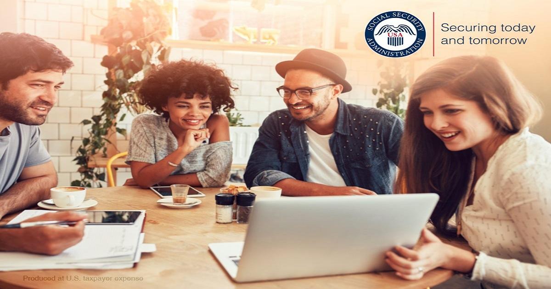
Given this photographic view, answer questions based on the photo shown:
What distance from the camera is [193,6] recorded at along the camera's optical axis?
398cm

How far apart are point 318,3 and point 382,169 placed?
2.21m

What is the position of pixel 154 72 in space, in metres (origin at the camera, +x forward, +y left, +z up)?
(2.74, 0.67, 0.40)

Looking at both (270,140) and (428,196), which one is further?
(270,140)

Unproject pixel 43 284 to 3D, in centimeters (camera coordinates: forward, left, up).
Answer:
(108, 50, -30)

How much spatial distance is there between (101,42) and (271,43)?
51.5 inches

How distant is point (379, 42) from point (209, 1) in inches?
60.5

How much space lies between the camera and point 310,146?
2.59m

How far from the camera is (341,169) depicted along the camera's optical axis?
2516mm

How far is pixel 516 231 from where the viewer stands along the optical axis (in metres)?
1.41

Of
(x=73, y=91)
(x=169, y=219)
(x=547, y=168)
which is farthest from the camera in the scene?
(x=73, y=91)

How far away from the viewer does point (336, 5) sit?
4.25 m

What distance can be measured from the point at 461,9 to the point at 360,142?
8.26ft

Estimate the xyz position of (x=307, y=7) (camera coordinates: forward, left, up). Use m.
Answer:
(4.32, -0.28, 1.19)

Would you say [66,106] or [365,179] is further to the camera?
[66,106]

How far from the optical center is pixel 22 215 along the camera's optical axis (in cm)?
161

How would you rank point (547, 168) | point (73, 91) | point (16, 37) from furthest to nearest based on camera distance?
point (73, 91) → point (16, 37) → point (547, 168)

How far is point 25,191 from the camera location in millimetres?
1816

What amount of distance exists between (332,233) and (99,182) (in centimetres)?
304

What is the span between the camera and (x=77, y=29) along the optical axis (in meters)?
3.73

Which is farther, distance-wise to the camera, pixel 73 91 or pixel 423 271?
pixel 73 91

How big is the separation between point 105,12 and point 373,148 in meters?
2.39

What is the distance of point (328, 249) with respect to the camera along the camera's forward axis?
1.15 meters
